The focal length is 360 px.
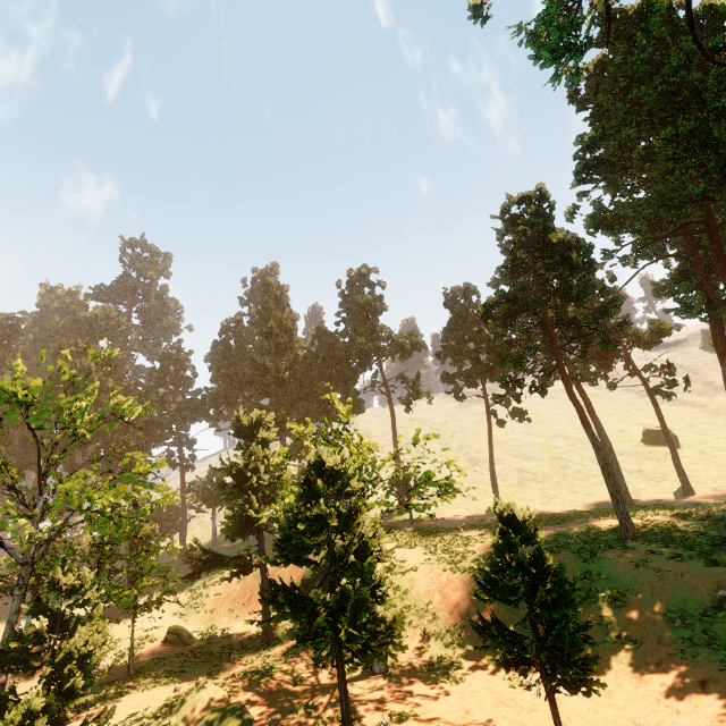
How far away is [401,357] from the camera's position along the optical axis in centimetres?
4209

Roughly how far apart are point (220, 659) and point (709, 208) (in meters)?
39.1

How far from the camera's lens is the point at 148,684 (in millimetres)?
16641

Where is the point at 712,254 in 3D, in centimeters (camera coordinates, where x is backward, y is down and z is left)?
(-2277, -679, -2195)

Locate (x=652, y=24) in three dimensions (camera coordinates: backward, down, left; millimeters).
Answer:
(-19938, -18598, -15919)

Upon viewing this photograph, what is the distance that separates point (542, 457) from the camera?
165ft

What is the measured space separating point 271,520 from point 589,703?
1759cm

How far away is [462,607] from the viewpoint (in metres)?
18.2

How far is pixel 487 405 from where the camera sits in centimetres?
3734

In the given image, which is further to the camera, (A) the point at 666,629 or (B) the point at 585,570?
(B) the point at 585,570

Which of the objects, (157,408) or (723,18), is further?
(157,408)

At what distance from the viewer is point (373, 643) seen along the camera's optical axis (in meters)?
11.5

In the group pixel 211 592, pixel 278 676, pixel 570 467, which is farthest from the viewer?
pixel 570 467

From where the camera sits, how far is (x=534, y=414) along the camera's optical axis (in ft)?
247

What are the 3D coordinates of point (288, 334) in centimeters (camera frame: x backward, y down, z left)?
(-4881, -389, 999)

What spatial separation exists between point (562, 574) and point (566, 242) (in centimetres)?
2055

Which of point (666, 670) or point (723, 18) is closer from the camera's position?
point (666, 670)

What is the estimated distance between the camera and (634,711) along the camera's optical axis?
10758mm

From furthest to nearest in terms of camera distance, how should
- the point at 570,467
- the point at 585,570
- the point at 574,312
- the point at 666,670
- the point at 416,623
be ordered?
the point at 570,467 > the point at 574,312 > the point at 416,623 > the point at 585,570 > the point at 666,670

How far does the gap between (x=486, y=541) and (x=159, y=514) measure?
1647 inches

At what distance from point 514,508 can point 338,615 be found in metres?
5.69

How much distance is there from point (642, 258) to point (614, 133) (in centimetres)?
1003

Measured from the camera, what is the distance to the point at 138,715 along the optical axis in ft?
44.4
